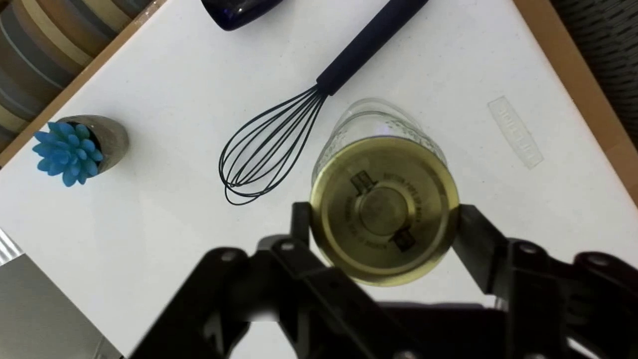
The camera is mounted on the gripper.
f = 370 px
> Point to the lid.
(384, 211)
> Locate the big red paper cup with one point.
Not in this picture
